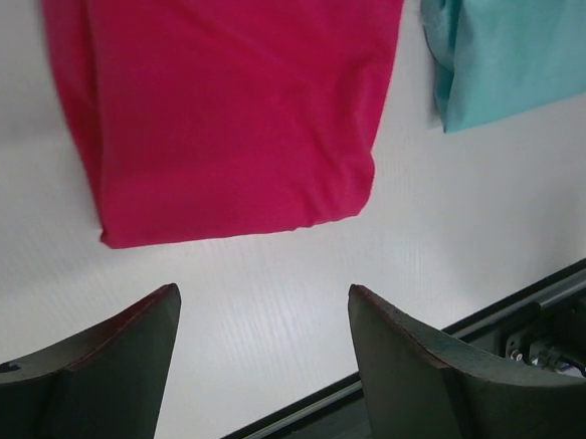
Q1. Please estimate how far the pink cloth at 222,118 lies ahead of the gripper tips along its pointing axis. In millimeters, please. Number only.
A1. 98

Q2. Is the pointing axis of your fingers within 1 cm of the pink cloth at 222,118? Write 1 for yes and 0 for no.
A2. 0

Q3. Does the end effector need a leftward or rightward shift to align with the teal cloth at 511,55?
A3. right

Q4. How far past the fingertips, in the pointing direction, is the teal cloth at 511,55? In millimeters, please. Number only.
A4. 193

